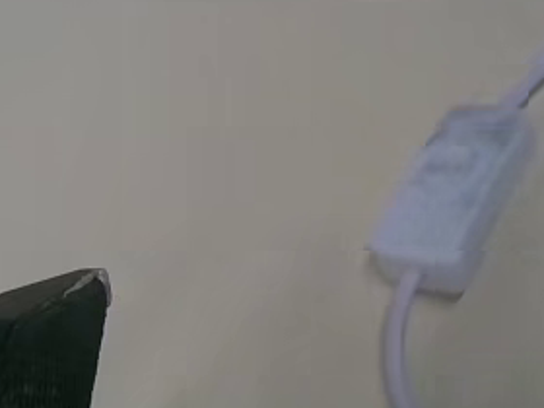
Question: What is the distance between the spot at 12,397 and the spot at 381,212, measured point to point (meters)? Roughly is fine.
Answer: 0.15 m

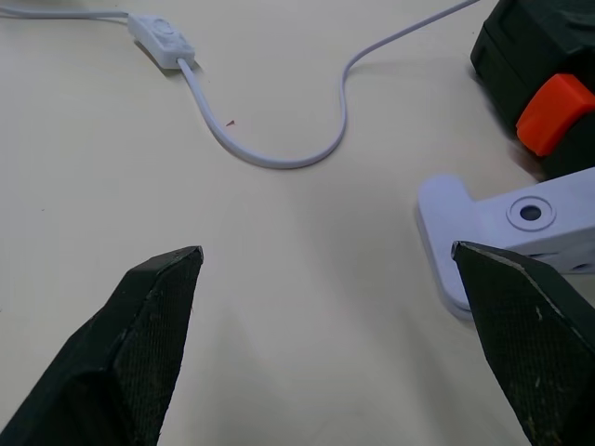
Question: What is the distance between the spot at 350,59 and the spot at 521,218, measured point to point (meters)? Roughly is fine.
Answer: 0.18 m

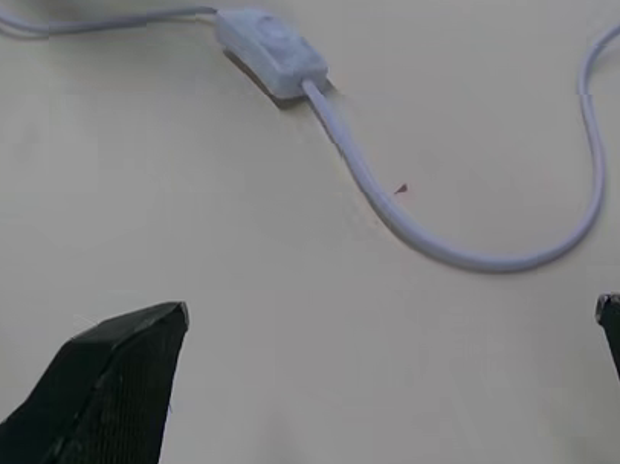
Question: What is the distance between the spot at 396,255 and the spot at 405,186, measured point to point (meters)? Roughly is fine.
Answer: 0.03 m

